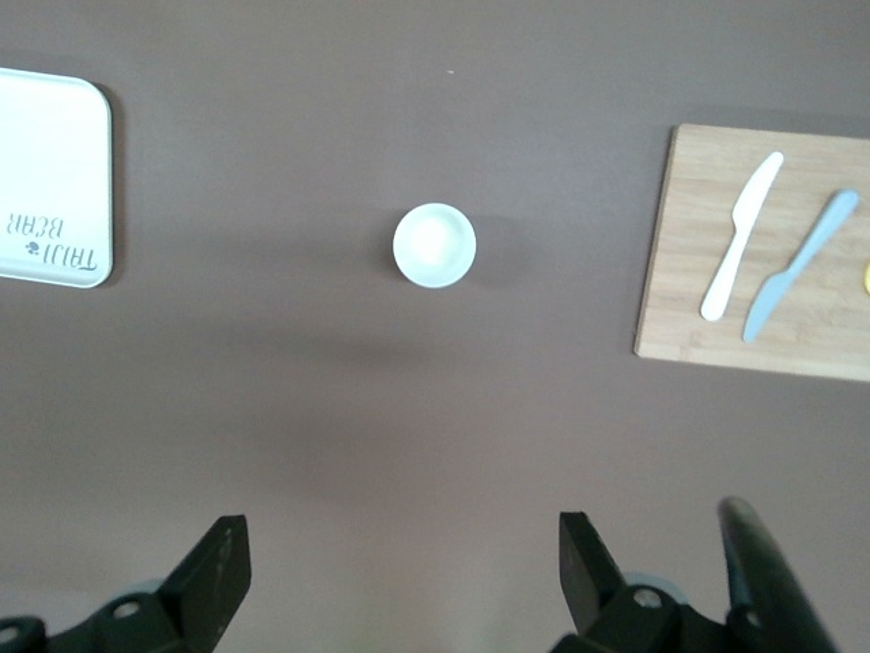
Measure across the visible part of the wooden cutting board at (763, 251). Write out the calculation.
True span: about 24.1 cm
Endpoints: (751, 367), (776, 132)
Span in the image = sqrt((776 - 751)^2 + (367 - 132)^2) = 236 px
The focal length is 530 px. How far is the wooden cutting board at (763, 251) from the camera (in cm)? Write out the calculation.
Distance = focal length * true span / span in the image = 530 * 24.1 / 236 = 54.1 cm
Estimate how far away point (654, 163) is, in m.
0.533
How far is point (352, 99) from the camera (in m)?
0.537
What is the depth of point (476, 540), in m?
0.641
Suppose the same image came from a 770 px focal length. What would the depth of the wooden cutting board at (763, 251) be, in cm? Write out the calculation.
Distance = focal length * true span / span in the image = 770 * 24.1 / 236 = 78.6 cm
